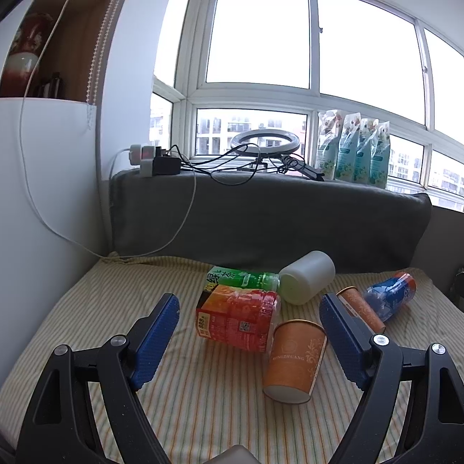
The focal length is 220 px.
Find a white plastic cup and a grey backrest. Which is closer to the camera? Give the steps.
White plastic cup: at (302, 279), depth: about 33.4 cm
Grey backrest: at (260, 224), depth: about 46.6 cm
Compare the depths: 33.4 < 46.6
Answer: white plastic cup
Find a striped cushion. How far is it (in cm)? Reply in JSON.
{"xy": [205, 403], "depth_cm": 18.6}
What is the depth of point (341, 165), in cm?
60.5
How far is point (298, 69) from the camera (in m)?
0.948
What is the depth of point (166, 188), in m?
0.444
